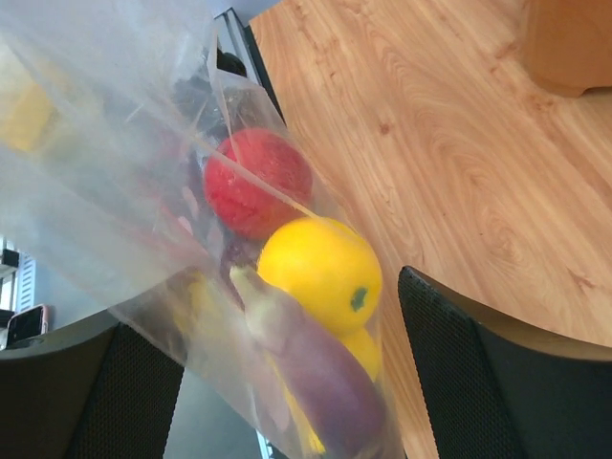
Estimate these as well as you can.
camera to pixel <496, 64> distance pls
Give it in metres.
0.436 metres
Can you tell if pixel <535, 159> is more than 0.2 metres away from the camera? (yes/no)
yes
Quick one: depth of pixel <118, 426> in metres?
0.083 metres
